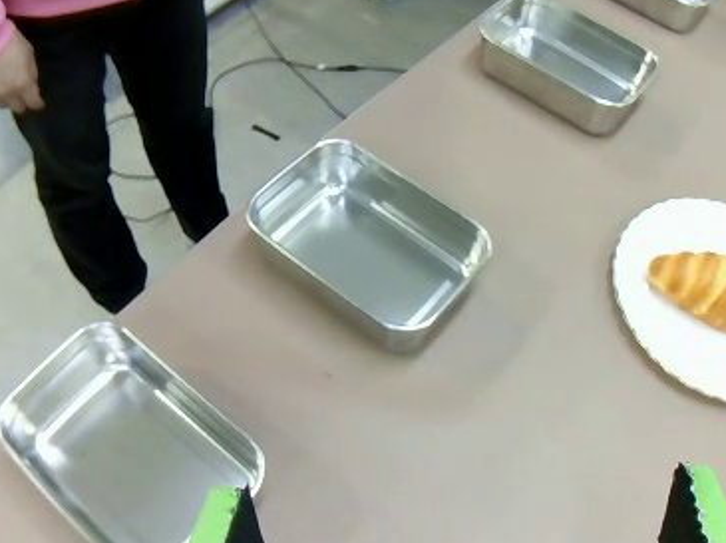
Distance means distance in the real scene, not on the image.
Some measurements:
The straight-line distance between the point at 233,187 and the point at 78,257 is 55 cm.
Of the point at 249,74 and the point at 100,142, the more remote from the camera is the point at 249,74.
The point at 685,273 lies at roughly 61 cm from the camera.
